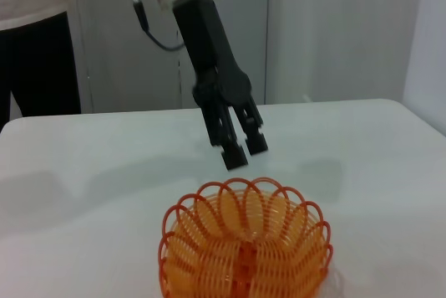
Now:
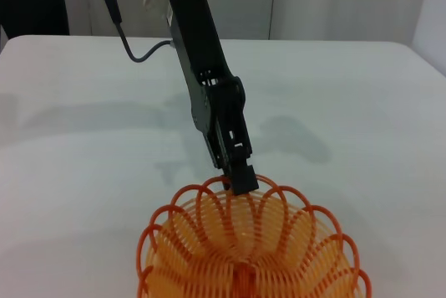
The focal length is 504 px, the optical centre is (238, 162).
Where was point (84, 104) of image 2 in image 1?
[82, 184]
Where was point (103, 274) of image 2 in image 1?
out of view
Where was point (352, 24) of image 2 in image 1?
[346, 81]
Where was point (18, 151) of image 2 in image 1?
[16, 239]
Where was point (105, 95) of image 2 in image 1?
[103, 173]
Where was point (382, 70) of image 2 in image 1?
[376, 129]
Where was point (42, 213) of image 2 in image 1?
out of view
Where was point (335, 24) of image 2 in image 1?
[329, 81]
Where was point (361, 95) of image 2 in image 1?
[357, 156]
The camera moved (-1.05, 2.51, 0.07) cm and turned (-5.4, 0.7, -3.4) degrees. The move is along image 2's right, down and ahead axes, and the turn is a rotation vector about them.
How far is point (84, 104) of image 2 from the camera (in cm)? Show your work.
Match in image 1: (82, 184)
Lens distortion: small
With the camera's turn undone = (82, 184) rotated by (5.4, -0.7, 3.4) degrees = (75, 127)
Parallax in y = 127 − 104 = 23 px
Pixels from centre = 127 − 162 = -35 px
Depth = (focal length × move down − pixels from centre × move ahead) / parallax = (504 × 2.51 − (-35) × 0.07) / 23 = (1265.04 − (-2.45)) / 23 = 1267.49 / 23 = 55.1 cm
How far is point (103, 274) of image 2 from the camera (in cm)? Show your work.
Match in image 1: out of view, so can't triangulate
Depth ≈ 36.2 cm
